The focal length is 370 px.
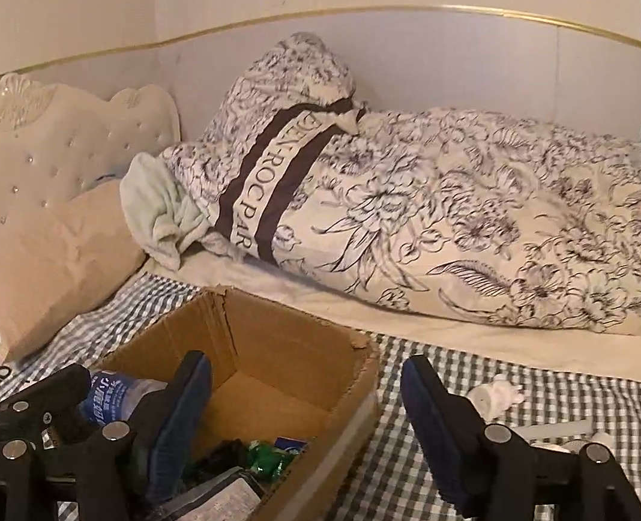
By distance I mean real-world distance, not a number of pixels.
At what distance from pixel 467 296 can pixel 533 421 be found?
0.724ft

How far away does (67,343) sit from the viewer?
52.8 cm

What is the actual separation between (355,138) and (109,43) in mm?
1401

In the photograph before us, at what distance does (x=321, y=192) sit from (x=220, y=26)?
123.4 centimetres

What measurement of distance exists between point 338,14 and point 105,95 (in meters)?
1.061

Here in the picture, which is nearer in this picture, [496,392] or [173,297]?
[496,392]

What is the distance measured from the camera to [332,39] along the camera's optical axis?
1.178m

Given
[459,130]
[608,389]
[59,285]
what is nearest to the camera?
[608,389]

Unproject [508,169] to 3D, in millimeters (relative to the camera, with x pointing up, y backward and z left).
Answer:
(183, -665, -381)

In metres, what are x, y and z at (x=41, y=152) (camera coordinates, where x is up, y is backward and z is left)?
(0.408, -1.055, 1.041)

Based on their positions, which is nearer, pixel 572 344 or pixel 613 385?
pixel 613 385

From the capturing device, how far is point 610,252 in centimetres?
49.2

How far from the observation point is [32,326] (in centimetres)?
47.5

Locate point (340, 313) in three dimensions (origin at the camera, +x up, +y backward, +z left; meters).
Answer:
(-0.090, -0.626, -0.033)

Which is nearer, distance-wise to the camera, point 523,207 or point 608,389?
point 608,389

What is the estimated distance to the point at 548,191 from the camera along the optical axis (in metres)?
0.636

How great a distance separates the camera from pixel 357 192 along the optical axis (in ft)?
1.985

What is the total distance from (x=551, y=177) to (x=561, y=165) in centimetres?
4.2

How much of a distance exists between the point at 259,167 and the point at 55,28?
133.2cm

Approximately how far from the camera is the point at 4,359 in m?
0.405

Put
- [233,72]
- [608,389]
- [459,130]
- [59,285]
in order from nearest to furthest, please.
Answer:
[608,389] < [59,285] < [459,130] < [233,72]

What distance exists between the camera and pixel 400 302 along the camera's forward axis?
585 mm

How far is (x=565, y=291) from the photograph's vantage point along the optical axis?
0.493 m
